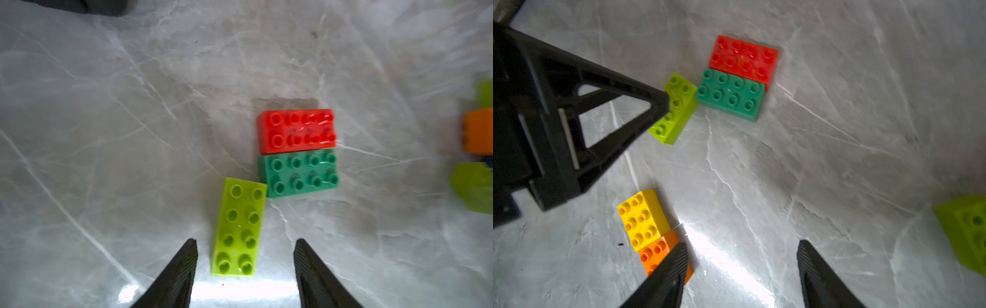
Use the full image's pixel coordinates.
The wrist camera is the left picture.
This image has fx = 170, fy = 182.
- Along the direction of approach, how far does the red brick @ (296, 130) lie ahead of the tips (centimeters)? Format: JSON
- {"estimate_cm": 7.5}
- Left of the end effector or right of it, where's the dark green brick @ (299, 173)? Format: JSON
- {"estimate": "right"}
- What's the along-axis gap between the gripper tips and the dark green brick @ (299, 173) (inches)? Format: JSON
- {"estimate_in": 2.3}
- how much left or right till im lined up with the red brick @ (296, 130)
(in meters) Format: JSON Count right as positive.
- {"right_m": 0.043}
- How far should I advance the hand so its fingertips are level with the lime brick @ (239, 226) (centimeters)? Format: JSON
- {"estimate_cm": 2.8}
